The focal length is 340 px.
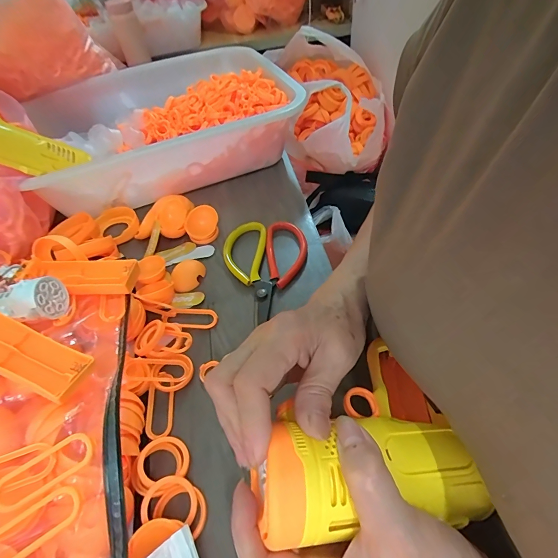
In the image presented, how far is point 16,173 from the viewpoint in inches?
14.35

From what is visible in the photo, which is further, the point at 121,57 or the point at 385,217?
the point at 121,57

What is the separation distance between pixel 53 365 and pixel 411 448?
0.777ft

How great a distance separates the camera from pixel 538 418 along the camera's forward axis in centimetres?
12.9

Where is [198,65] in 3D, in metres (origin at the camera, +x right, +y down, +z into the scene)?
(-0.136, -0.359, 0.579)

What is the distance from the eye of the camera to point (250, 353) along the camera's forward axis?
198 millimetres

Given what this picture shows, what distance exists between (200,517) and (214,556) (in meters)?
0.023

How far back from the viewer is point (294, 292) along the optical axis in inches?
13.59

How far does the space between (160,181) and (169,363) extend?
0.795 feet

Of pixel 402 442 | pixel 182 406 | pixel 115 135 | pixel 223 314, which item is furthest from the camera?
pixel 115 135

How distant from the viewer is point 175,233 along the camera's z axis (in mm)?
401

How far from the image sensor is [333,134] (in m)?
0.658

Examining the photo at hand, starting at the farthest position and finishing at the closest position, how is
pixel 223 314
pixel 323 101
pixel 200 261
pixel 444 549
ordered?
1. pixel 323 101
2. pixel 200 261
3. pixel 223 314
4. pixel 444 549

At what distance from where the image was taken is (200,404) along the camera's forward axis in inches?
10.96

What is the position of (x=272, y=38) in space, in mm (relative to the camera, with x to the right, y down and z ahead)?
(-17, -641, 914)

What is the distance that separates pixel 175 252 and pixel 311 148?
0.389m

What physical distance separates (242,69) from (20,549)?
607mm

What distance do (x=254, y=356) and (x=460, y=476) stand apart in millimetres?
127

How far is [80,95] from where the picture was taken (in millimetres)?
546

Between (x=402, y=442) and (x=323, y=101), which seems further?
(x=323, y=101)

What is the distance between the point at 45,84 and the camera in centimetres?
52.3

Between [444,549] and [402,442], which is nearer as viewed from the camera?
[444,549]

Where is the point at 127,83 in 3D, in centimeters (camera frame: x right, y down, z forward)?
(-23.5, -30.3, 53.1)
